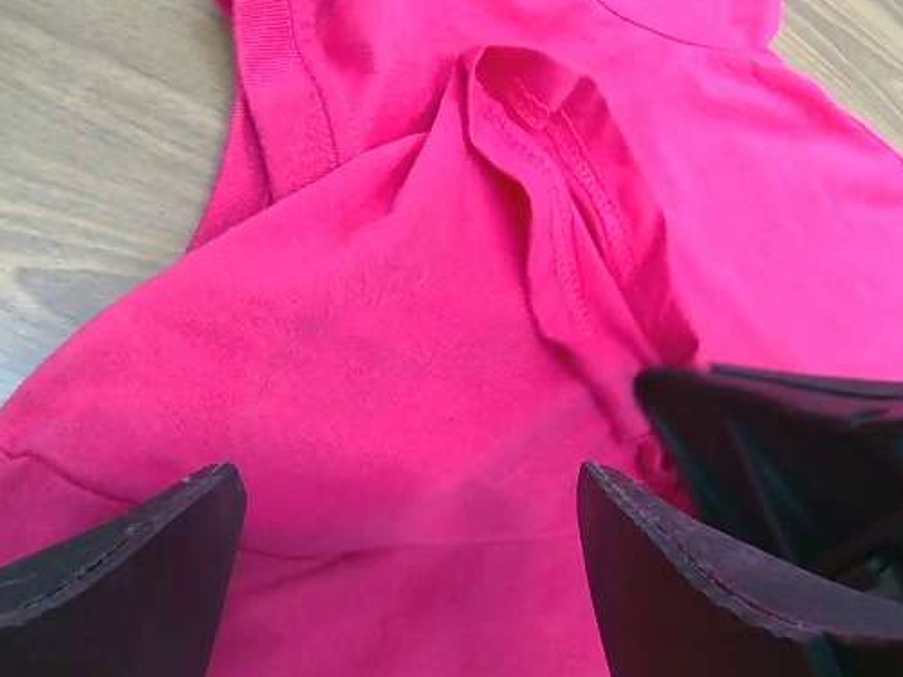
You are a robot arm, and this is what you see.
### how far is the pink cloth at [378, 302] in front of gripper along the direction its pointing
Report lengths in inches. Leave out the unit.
2.3

